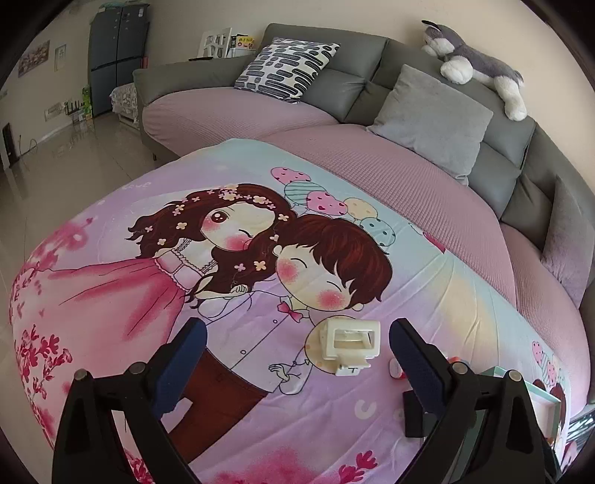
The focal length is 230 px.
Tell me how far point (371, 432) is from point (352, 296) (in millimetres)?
142

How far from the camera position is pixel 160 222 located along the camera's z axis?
24.3 cm

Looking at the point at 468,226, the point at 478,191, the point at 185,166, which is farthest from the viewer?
the point at 478,191

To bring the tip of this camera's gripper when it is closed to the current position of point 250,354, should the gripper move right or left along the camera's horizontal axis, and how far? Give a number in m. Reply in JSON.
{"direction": "left", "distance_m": 0.039}

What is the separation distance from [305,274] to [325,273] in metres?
0.02

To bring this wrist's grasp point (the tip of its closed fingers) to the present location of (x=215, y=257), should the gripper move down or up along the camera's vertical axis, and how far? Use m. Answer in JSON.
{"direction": "up", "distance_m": 0.034}

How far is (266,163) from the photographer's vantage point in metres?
0.37

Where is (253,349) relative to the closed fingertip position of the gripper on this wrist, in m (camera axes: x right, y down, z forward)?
(-0.037, 0.045, 0.052)

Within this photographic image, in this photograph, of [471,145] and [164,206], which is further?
[471,145]

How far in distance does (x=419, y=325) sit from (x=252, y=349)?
0.18 metres

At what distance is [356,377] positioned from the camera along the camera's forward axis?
0.600ft

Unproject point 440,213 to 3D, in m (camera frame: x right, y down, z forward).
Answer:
(0.311, -0.092, 0.416)

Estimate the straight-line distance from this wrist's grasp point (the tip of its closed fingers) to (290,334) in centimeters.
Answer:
7.9

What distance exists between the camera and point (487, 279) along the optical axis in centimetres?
33.0

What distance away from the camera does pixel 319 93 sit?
81.5cm

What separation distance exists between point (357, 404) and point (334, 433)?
0.03 m

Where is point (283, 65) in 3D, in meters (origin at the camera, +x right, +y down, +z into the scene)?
(-0.054, -0.798, 0.710)

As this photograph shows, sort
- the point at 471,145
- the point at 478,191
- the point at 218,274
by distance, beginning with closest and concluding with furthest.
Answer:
1. the point at 218,274
2. the point at 471,145
3. the point at 478,191

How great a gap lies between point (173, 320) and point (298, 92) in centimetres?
96.0

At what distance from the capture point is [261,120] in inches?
23.81

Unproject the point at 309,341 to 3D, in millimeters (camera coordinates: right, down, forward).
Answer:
(12, 78, 200)

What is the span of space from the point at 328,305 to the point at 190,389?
0.15 metres

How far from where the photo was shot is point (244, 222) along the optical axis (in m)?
0.27

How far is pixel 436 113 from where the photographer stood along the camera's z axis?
553 millimetres

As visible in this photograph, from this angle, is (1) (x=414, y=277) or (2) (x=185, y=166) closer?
(1) (x=414, y=277)

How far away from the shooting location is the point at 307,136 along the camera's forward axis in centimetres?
53.5

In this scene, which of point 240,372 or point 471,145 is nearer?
point 240,372
